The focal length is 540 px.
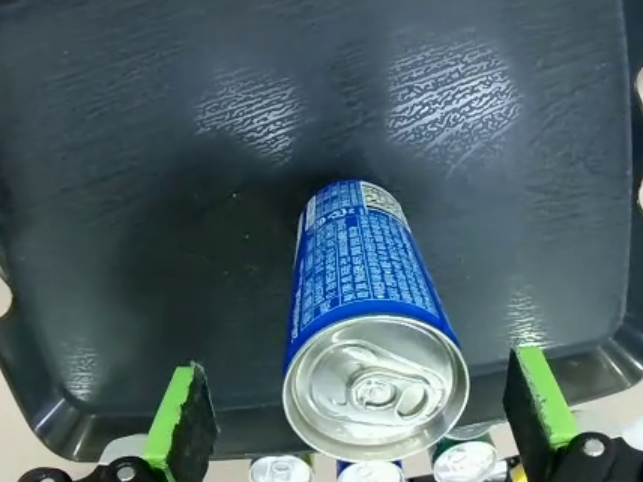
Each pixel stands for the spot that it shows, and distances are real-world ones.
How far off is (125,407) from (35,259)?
0.12 metres

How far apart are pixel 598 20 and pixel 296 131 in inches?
6.87

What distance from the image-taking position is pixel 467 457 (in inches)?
15.08

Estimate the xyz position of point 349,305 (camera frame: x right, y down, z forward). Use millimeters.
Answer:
(7, 17, 141)

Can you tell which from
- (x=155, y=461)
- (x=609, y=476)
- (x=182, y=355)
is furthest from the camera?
(x=182, y=355)

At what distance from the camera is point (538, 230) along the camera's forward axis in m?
0.30

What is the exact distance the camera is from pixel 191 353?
0.33 m

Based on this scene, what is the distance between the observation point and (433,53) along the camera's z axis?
0.26 metres

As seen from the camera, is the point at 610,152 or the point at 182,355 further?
the point at 182,355

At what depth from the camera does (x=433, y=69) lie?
262 millimetres

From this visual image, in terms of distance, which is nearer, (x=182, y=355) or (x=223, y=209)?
(x=223, y=209)

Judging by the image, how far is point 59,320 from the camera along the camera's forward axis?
0.32 meters

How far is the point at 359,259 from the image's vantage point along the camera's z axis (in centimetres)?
17.0

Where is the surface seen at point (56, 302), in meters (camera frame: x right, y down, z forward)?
(-0.168, 0.040, 0.316)

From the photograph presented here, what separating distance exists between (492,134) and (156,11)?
0.608 feet

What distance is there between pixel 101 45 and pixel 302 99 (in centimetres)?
11.1

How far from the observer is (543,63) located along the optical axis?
25.9 centimetres

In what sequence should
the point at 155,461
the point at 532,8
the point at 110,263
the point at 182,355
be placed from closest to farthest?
the point at 155,461 → the point at 532,8 → the point at 110,263 → the point at 182,355

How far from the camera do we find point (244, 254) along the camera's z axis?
0.988 ft

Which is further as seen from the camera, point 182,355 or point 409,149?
point 182,355

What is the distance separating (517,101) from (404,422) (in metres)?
0.20

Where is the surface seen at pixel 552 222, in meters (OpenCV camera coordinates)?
(0.132, -0.010, 0.294)

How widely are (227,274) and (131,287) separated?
61mm
